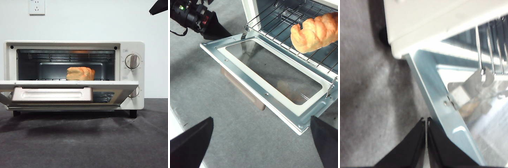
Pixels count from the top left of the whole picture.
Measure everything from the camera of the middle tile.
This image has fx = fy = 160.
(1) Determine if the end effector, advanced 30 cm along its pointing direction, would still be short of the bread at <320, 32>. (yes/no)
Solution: No
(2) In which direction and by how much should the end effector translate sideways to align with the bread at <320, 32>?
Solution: Roughly 10.7 cm to the right for the bread at <320, 32>.
